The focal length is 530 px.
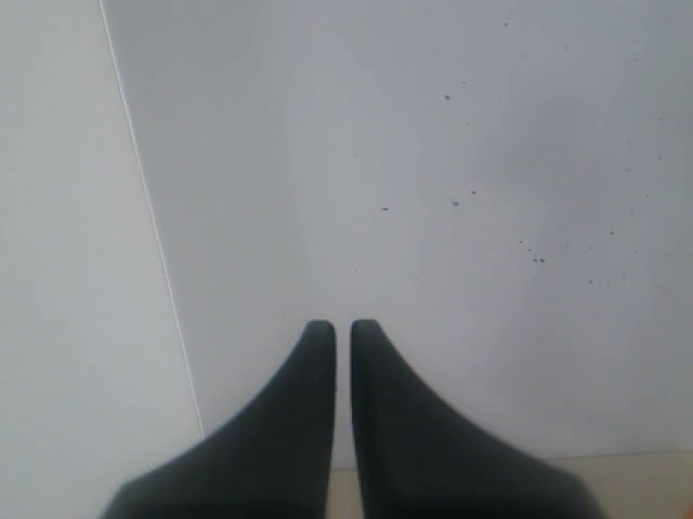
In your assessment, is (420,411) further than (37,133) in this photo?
No

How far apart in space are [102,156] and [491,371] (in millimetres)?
582

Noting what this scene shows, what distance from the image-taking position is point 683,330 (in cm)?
71.1

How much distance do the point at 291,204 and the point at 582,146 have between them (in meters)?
0.367

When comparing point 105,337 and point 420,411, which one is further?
point 105,337

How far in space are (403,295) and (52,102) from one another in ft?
1.604

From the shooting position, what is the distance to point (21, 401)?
29.50 inches

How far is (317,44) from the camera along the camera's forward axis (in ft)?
2.086

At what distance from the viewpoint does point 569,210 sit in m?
0.674

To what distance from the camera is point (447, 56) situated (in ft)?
2.064

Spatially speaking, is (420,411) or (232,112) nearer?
(420,411)

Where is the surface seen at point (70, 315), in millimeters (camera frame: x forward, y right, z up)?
(706, -358, -105)

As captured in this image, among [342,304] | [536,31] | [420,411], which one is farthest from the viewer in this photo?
[342,304]

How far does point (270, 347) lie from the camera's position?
0.771 metres

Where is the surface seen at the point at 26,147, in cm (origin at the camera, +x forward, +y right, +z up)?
(63.1, -37.2, 10.3)

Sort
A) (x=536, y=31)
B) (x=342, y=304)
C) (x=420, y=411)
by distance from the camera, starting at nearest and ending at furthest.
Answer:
(x=420, y=411), (x=536, y=31), (x=342, y=304)

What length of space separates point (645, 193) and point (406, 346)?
1.190 feet

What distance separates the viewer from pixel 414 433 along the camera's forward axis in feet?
0.230

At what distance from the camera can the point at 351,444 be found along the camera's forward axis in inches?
32.11

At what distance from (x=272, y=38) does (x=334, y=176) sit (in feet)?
0.595

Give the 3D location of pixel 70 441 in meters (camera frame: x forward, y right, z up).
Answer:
(0.769, -0.390, -0.296)

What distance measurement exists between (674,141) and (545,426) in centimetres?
42.2

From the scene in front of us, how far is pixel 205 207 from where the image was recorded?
28.08 inches
